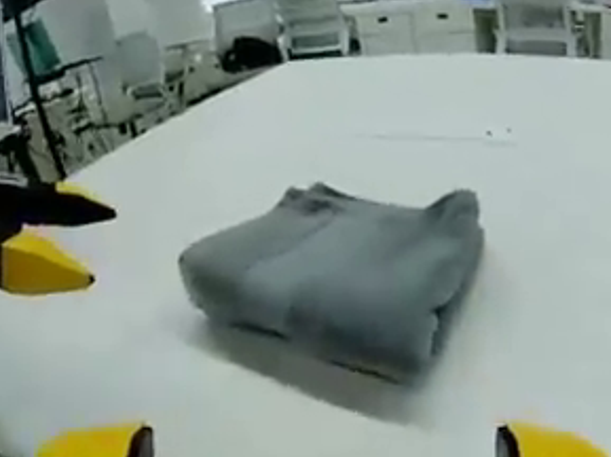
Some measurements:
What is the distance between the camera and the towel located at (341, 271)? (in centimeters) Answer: 28.7
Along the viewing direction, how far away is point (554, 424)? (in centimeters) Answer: 20.6
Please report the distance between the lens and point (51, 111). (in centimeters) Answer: 211.7
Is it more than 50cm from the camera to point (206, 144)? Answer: yep
